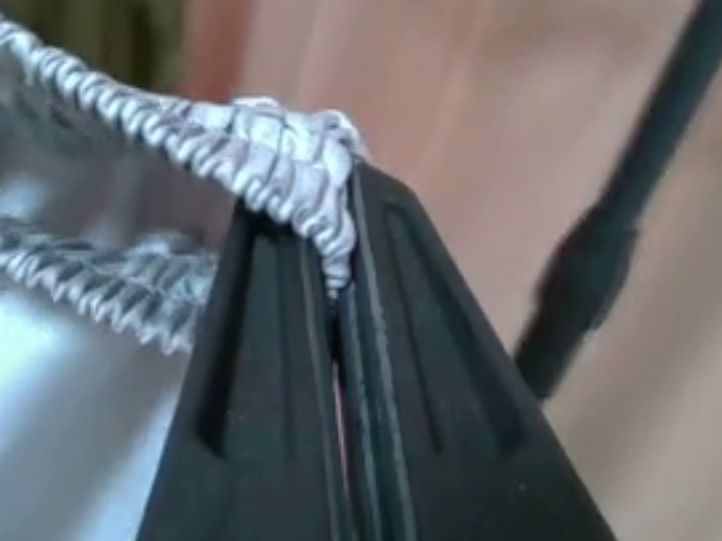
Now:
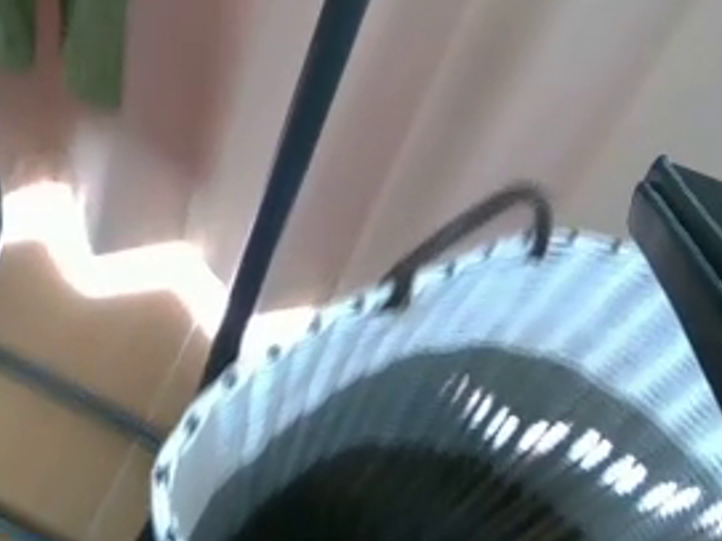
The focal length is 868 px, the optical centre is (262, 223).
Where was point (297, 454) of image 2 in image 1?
out of view
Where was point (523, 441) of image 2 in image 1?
out of view
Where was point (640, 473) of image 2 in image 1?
out of view
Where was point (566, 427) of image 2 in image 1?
out of view
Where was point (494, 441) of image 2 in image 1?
out of view
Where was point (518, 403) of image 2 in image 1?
out of view
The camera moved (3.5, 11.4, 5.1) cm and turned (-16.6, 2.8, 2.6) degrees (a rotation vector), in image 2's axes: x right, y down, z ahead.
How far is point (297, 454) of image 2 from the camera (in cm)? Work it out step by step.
In image 1: out of view, so can't triangulate
Depth ≈ 67.9 cm
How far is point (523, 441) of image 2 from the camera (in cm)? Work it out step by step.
In image 1: out of view, so can't triangulate
Depth ≈ 74.7 cm
